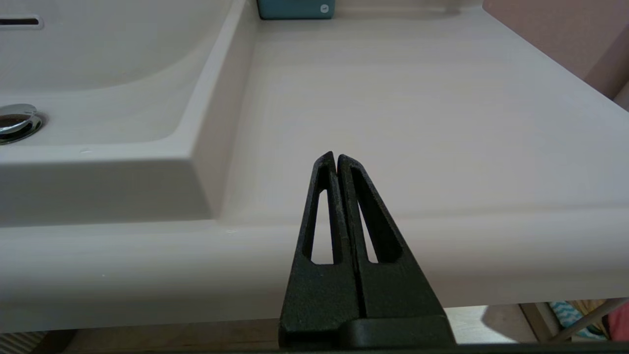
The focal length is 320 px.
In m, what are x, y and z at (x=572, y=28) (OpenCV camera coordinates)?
(0.475, -0.276, 0.581)

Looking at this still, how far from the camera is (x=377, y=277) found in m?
0.075

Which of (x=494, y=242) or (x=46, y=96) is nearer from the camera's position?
(x=494, y=242)

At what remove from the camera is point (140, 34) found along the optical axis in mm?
416

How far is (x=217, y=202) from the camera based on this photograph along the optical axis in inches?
8.51

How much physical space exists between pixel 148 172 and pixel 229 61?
151mm

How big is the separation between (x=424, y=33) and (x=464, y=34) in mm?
55

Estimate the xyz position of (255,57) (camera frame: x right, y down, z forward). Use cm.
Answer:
(-7.5, -14.8, 38.9)

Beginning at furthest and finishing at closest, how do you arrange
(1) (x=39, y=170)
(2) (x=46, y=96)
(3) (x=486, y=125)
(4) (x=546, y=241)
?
1. (2) (x=46, y=96)
2. (3) (x=486, y=125)
3. (4) (x=546, y=241)
4. (1) (x=39, y=170)

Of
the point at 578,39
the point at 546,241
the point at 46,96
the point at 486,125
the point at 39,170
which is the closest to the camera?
the point at 39,170

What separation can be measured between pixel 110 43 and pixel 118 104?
0.275 feet

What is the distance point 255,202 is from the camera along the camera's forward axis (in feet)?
0.740

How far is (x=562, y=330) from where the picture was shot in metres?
0.872

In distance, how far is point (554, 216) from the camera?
0.683ft

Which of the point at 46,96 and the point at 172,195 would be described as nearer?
the point at 172,195

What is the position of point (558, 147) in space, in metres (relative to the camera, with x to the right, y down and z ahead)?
(0.206, -0.026, 0.267)

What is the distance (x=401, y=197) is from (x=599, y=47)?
0.681 m

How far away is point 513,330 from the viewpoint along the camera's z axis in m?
0.871

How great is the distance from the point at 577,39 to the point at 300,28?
54.2 centimetres

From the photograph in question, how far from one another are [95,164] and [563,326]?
1.151 metres

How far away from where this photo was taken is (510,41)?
42.0cm

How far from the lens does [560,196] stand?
229mm

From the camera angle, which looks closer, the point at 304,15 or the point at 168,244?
the point at 168,244
